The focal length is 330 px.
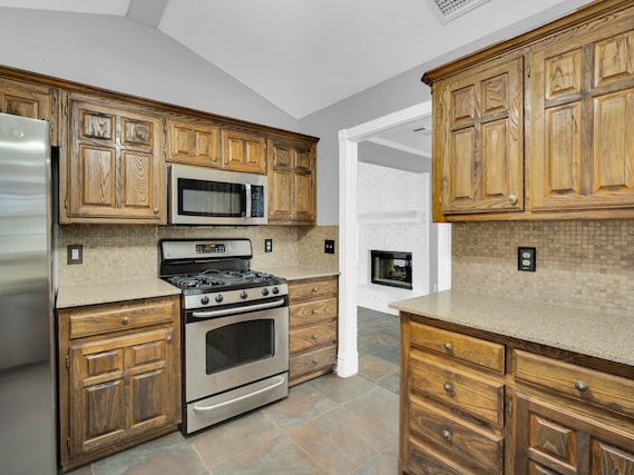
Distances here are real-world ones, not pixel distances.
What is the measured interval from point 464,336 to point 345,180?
71.1 inches

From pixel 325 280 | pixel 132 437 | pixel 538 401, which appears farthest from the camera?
pixel 325 280

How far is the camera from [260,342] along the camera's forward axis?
2.48 meters

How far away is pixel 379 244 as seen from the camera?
5.58 m

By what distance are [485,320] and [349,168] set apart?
1.86m

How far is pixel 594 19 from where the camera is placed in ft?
4.56

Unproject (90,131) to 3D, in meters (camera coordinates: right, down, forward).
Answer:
(-1.42, -0.66, 2.03)

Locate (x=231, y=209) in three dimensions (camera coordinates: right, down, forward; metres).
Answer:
(-0.68, -0.22, 2.62)

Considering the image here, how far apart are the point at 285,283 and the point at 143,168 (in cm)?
130

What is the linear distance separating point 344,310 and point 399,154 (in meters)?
2.39

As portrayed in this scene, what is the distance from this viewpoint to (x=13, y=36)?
2066 millimetres

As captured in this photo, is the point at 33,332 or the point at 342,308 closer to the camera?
the point at 33,332

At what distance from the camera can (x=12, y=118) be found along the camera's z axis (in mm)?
1376

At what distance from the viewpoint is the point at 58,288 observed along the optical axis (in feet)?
6.98

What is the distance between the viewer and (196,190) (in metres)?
2.43

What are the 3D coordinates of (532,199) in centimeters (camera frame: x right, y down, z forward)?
(98, -17, 158)

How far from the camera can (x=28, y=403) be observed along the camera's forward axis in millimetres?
1459

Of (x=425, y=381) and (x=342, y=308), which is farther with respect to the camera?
(x=342, y=308)

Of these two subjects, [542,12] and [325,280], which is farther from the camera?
[325,280]

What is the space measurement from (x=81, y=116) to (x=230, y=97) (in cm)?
130

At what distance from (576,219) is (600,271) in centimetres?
37

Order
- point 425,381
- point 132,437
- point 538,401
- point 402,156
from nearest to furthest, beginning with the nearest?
point 538,401
point 425,381
point 132,437
point 402,156

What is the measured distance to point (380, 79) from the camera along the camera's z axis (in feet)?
8.69
